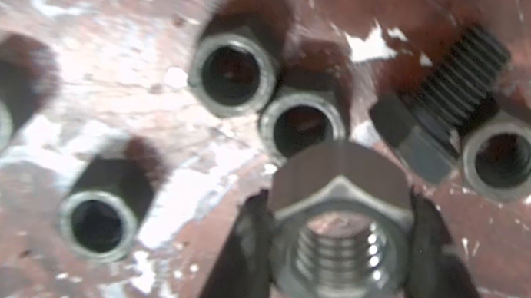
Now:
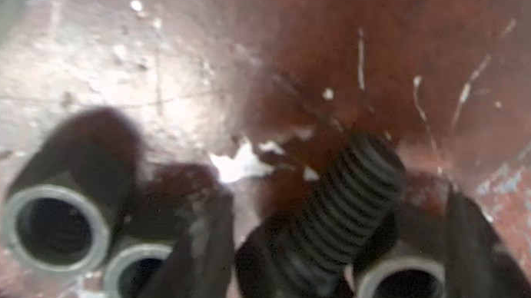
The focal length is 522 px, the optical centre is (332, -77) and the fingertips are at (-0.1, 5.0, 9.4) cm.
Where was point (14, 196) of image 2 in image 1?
[205, 42]
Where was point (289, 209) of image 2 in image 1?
[406, 86]
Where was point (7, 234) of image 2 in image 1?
[193, 76]
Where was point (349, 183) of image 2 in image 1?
[470, 52]
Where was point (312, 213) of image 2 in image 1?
[438, 77]
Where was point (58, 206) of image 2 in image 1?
[234, 56]
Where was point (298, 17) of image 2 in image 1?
out of view
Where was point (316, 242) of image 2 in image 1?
[443, 98]
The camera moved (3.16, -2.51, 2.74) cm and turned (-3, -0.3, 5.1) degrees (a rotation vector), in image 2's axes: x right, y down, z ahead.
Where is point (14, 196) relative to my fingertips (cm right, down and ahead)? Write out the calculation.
In image 1: (205, 42)
Lens distortion: small
Corrected for the turn = (205, 42) rotated by (3, 0.3, -5.1) degrees = (219, 24)
Shift in x = 219 - 14 = 205 px
Pixels from centre = 219 - 332 = -113 px
Depth = (focal length * move right - pixels from centre * move ahead) / shift = (522 * 3.16 - (-113) * 2.74) / 205 = (1649.52 - (-309.62)) / 205 = 1959.14 / 205 = 9.6 cm
Right of the camera: about -5.8 cm
Down from the camera: about 4.7 cm
Offset = (right, down, depth) - fingertips = (-5.8, 4.7, 9.6) - (-0.1, 5.0, 9.4) = (-5.7, -0.3, 0.2) cm
Is that point where the fingertips would close? no
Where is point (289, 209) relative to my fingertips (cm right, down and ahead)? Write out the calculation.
In image 1: (406, 86)
Lens distortion: small
Corrected for the turn = (406, 86) rotated by (3, 0.3, -5.1) degrees = (421, 49)
Shift in y = 49 - 209 = -160 px
Pixels from centre = 49 - (-77) = 126 px
Depth = (focal length * move down - pixels from centre * move ahead) / shift = (522 * (-2.51) - 126 * 2.74) / (-160) = (-1310.22 - 345.24) / (-160) = -1655.46 / (-160) = 10.3 cm
Right of the camera: about -0.9 cm
Down from the camera: about 5.2 cm
Offset = (right, down, depth) - fingertips = (-0.9, 5.2, 10.3) - (-0.1, 5.0, 9.4) = (-0.8, 0.2, 0.9) cm
Is that point where the fingertips would close? maybe
